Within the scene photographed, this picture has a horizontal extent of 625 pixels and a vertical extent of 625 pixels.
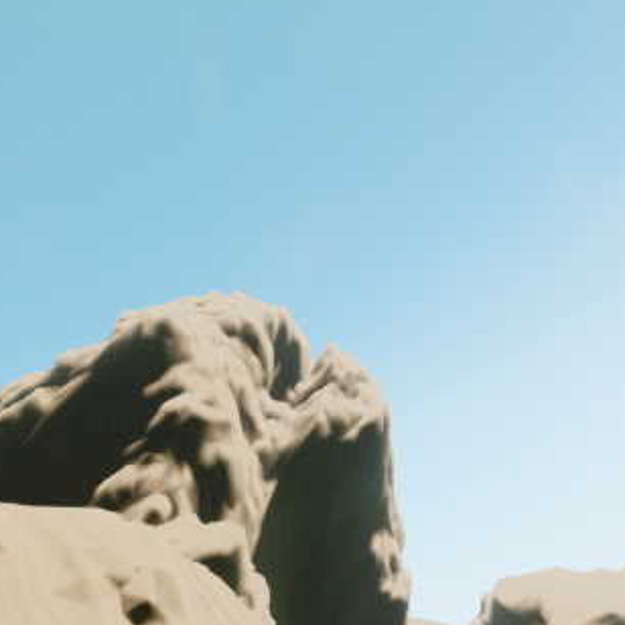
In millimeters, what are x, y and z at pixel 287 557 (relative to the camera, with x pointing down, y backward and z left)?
(14374, -35958, 1519)

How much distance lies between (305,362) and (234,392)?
12066 mm

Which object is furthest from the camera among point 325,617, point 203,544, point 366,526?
point 366,526

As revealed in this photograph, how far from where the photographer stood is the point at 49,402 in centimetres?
3065

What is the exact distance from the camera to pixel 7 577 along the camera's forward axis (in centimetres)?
1127

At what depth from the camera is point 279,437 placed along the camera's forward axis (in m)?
37.5

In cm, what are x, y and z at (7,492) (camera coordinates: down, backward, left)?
(826, -2767, 1397)

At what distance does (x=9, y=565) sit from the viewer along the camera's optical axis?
38.1 feet

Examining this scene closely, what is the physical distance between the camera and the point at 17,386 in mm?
33934

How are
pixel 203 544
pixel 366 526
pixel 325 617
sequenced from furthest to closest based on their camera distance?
pixel 366 526
pixel 325 617
pixel 203 544

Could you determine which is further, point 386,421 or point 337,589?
point 386,421

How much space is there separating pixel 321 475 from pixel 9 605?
2813cm

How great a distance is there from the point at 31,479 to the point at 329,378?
21.0m

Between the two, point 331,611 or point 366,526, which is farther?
point 366,526

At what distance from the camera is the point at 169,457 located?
28376 millimetres

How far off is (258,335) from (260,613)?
1954 cm

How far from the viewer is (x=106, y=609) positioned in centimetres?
1233

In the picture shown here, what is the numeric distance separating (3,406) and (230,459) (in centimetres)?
1222

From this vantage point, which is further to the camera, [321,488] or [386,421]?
[386,421]

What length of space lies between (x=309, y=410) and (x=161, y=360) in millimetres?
10687

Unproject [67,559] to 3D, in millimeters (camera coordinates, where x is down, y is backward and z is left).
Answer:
(5270, -12770, 5212)

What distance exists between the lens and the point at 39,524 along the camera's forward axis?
1375cm

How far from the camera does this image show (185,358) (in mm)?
33847
